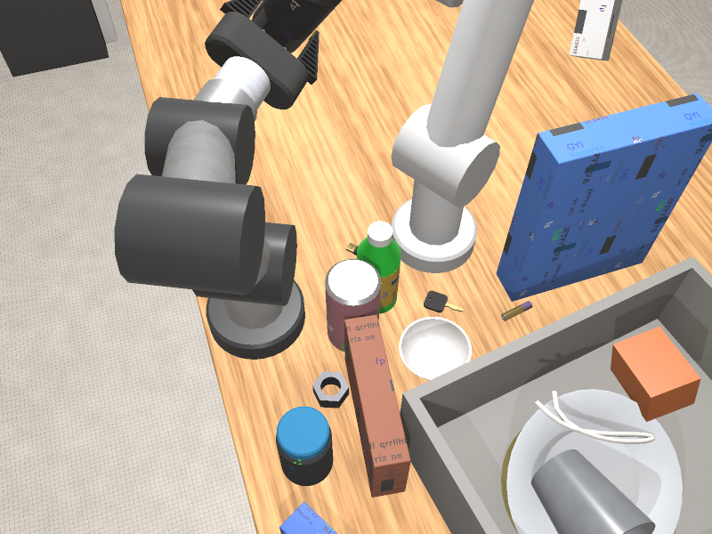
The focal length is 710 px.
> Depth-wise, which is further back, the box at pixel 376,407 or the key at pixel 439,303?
That's the key.
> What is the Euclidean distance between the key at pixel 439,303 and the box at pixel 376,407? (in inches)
About 9.2 in.
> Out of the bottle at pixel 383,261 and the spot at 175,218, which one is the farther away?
The bottle at pixel 383,261, it's more distant.
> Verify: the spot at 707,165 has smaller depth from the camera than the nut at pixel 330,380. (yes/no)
no
